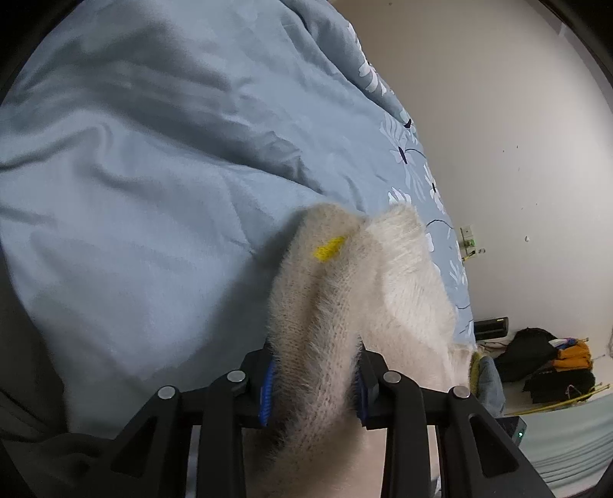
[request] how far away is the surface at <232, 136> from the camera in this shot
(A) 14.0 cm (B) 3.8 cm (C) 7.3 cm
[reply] (A)
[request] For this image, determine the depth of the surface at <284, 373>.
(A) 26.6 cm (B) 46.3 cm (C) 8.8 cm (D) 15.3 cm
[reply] (C)
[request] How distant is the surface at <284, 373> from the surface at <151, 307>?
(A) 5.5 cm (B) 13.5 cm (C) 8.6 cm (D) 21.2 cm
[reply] (C)
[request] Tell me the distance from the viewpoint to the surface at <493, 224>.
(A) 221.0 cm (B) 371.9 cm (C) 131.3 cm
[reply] (C)
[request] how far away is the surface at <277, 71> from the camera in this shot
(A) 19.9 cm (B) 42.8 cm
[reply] (A)
